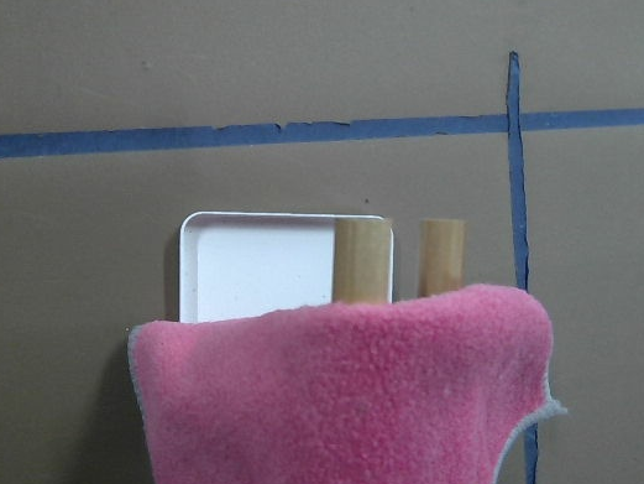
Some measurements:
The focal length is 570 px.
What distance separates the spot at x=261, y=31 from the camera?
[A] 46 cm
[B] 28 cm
[B]
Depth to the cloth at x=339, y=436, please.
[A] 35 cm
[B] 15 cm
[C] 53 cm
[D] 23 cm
[B]
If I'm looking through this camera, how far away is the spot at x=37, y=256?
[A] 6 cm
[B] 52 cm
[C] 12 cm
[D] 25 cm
[D]
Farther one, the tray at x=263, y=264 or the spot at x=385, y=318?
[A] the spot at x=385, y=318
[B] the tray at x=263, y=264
[B]
